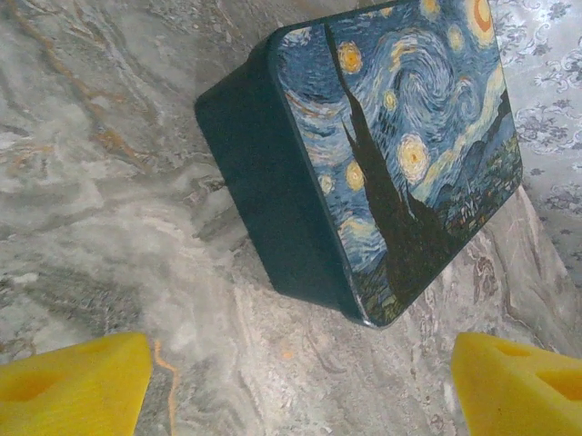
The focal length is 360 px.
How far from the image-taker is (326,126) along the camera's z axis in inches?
5.21

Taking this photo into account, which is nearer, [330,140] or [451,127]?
[330,140]

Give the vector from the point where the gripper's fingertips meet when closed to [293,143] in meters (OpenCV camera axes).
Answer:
(0.000, -0.061, 0.035)

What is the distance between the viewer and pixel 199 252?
182 mm

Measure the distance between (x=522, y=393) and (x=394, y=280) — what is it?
9.1cm

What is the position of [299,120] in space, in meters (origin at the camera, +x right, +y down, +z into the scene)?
(0.004, -0.034, 0.126)

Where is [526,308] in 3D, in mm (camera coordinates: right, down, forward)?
(275, 105, 410)

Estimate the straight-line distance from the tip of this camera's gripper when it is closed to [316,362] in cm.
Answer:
14.6

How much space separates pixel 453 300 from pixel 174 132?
0.275m

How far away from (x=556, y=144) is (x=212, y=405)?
37.8 cm

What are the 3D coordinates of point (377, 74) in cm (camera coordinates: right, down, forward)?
(3.7, -6.0, 14.8)

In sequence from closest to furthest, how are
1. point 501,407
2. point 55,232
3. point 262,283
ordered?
point 501,407
point 55,232
point 262,283

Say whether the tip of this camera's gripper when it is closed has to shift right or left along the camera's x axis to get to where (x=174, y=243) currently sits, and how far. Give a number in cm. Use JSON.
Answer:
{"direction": "left", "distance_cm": 5.8}

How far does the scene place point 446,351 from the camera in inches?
12.34

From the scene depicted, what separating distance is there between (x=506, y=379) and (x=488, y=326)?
339 mm

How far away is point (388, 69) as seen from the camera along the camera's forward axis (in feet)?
0.499

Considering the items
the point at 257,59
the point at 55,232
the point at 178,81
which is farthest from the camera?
the point at 178,81

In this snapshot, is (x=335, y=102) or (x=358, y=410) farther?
(x=358, y=410)

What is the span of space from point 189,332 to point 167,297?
22 mm

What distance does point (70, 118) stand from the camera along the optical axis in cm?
14.9

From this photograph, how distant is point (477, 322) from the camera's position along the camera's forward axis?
0.345 metres

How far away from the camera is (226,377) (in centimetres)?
19.0

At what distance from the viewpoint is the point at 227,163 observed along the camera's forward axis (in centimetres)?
17.7

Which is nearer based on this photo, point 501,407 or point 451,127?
point 501,407

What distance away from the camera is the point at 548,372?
0.069m

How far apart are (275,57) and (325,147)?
36 millimetres

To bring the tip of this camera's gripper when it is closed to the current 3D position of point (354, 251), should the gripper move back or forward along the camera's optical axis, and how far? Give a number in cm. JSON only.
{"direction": "forward", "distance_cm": 4.8}
